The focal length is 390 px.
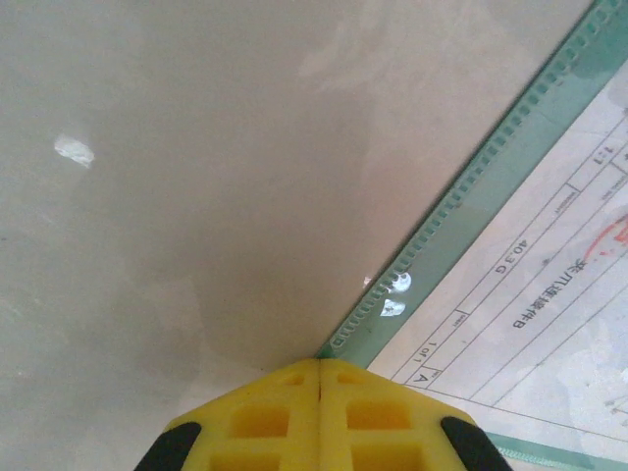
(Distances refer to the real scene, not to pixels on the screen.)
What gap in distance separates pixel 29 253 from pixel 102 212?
1.5cm

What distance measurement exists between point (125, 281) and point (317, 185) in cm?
4.0

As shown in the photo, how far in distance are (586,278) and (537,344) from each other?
2.3 cm

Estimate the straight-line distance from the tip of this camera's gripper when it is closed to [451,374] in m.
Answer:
0.037

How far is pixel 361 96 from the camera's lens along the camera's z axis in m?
0.061

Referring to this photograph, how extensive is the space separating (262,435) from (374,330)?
0.110ft

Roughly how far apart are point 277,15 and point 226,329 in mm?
60

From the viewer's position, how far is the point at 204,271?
73mm

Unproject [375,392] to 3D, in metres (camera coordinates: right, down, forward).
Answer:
(0.012, 0.030, 0.073)

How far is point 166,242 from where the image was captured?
0.225 ft

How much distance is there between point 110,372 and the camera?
0.271 feet

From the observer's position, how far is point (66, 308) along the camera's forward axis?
7.2 centimetres

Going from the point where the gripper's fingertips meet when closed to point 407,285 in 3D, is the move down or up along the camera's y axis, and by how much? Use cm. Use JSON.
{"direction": "up", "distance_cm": 2.4}

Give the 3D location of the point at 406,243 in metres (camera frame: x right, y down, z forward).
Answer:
(0.019, 0.002, 0.078)

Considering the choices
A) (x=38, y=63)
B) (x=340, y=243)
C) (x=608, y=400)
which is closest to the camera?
(x=38, y=63)

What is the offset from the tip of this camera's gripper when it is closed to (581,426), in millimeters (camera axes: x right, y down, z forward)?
(90, 31, 37)

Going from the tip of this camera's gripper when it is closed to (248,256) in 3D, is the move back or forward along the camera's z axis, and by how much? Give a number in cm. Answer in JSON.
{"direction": "back", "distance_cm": 2.0}

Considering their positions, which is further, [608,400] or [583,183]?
[608,400]

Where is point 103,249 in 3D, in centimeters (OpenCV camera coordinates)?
(-3.7, 0.3, 6.7)

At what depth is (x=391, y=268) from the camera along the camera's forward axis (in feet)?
0.264

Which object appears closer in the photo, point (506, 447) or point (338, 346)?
point (338, 346)

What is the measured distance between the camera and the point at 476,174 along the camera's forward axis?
0.236ft

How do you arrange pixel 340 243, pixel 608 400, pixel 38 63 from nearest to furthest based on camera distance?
pixel 38 63 → pixel 340 243 → pixel 608 400

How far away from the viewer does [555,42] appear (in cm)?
6.2

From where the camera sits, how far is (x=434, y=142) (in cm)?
6.7
